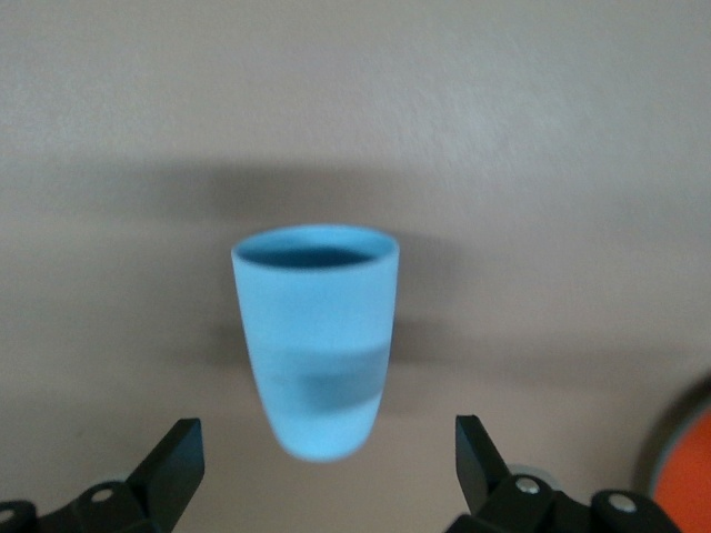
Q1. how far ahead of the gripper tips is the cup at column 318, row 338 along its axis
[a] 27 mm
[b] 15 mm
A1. a

